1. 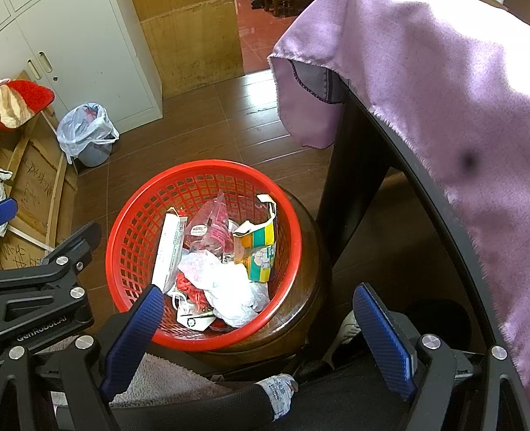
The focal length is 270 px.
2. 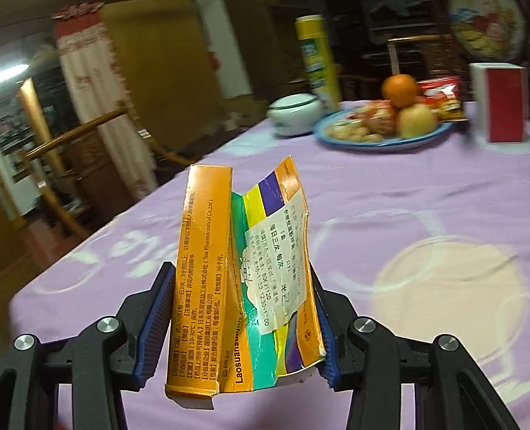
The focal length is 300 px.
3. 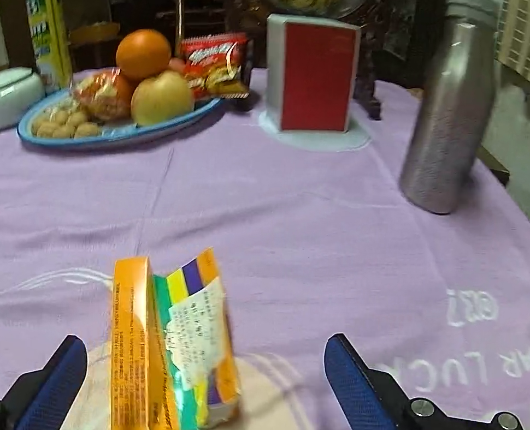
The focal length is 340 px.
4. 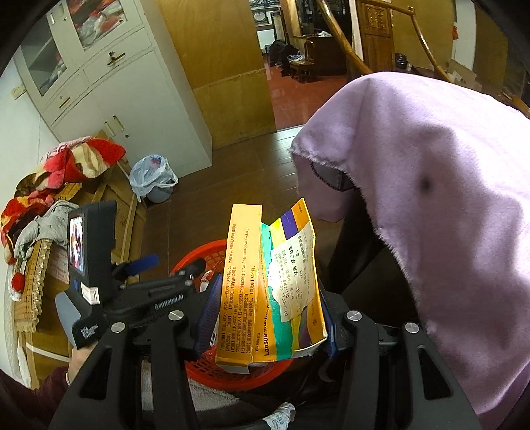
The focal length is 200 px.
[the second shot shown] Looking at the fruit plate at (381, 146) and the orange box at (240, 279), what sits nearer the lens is the orange box.
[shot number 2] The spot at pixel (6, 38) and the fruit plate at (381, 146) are one hundred twenty inches apart.
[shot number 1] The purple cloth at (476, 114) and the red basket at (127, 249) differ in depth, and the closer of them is the purple cloth.
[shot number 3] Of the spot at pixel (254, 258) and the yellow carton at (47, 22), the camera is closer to the spot at pixel (254, 258).
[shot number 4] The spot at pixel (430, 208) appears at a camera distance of four inches.
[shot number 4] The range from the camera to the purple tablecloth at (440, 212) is three inches.
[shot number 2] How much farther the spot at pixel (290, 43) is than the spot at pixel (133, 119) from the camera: forty-eight inches.
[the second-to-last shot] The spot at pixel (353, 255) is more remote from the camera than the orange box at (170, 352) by three inches.
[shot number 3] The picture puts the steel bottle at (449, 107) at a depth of ten inches.
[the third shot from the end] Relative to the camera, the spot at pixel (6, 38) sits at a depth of fifty-nine inches.
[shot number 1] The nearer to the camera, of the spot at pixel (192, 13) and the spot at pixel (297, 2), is the spot at pixel (192, 13).
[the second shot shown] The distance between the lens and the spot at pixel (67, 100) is one hundred twenty-four inches.
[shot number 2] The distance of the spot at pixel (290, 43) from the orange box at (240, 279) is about one hundred eleven inches.
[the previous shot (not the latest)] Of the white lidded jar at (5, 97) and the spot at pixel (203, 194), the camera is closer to the spot at pixel (203, 194).
